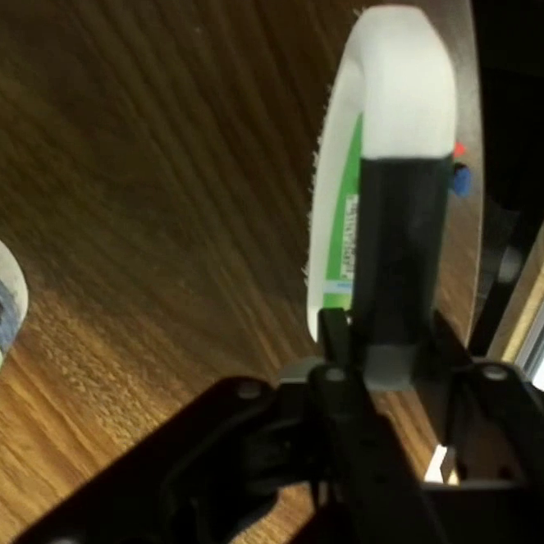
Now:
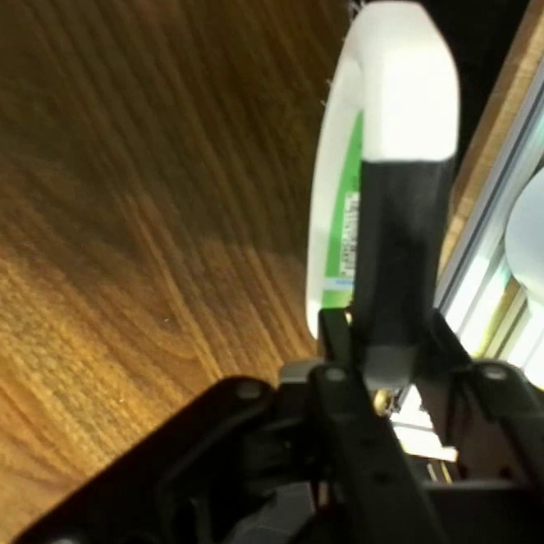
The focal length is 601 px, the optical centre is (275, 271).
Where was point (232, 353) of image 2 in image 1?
hidden
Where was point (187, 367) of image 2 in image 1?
hidden
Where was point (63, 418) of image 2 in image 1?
hidden
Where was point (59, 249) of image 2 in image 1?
[178, 359]
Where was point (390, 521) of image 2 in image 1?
on the gripper
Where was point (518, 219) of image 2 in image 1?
out of view
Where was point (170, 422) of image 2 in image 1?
on the gripper
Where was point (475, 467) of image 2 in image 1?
on the gripper
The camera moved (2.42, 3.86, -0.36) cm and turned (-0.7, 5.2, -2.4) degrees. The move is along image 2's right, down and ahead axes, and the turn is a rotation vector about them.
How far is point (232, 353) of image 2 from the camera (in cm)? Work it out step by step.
Match in image 1: hidden, so can't triangulate
Depth ≈ 26.4 cm
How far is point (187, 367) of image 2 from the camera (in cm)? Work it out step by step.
Match in image 1: hidden, so can't triangulate
Depth ≈ 26.7 cm
